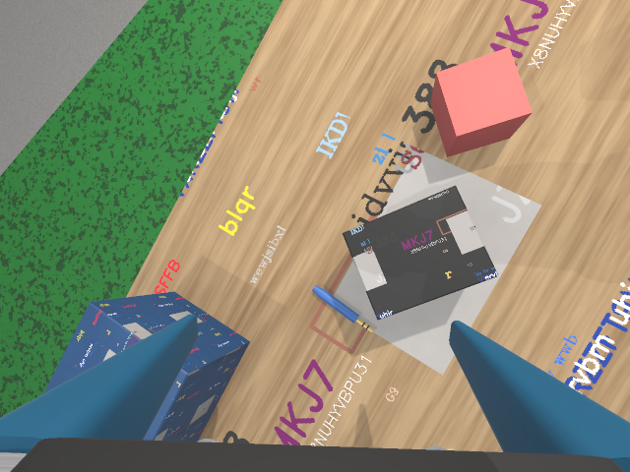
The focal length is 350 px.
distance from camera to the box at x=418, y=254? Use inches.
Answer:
7.2 inches.
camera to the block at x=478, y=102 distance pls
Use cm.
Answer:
20.3 centimetres.
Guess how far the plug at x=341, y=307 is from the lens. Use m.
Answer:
0.247 metres.
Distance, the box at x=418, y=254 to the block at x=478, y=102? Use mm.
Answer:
98 millimetres.
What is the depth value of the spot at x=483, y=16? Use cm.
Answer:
24.7 centimetres.
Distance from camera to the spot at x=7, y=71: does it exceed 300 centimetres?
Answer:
No.
